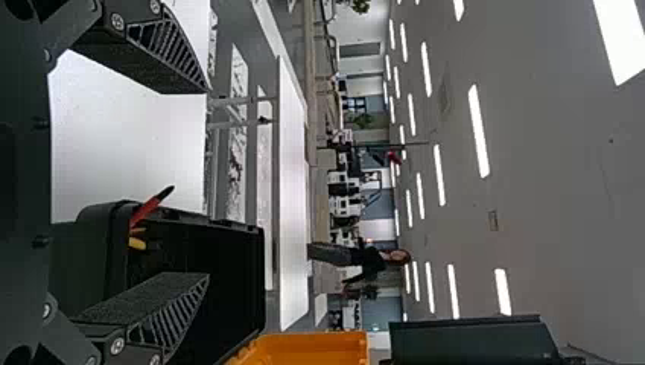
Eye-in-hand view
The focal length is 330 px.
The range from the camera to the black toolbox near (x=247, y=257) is 57.8 cm.
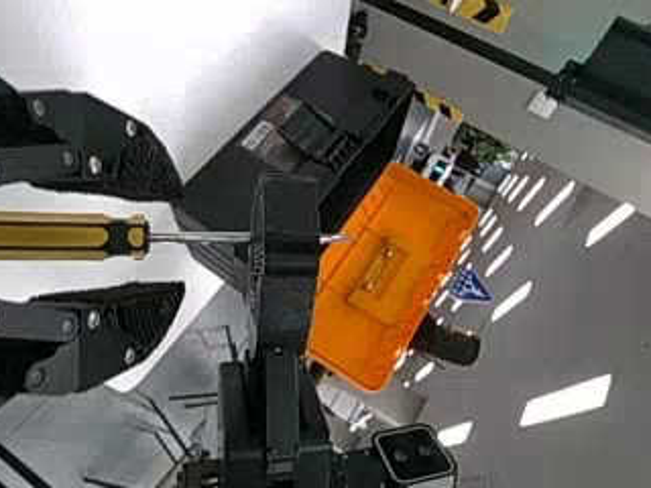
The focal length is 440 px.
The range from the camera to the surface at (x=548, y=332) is 483.5 cm.
